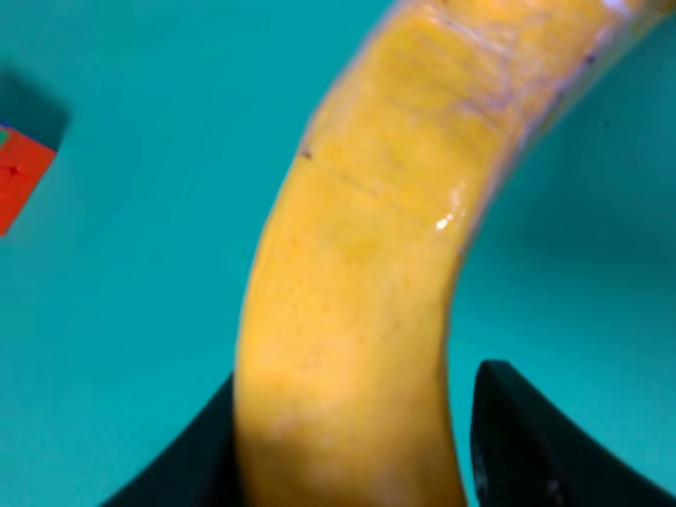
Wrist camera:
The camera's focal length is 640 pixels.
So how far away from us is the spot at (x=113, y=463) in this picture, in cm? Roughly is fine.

31 centimetres

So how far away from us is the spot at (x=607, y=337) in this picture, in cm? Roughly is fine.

29 centimetres

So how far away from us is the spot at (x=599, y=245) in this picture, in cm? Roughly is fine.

29 centimetres

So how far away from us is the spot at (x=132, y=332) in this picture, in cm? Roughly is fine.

32 centimetres

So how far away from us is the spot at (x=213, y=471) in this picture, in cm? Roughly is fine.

8 centimetres

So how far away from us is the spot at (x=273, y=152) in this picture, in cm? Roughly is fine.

32 centimetres

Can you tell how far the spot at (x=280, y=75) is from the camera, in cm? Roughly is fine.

33 centimetres

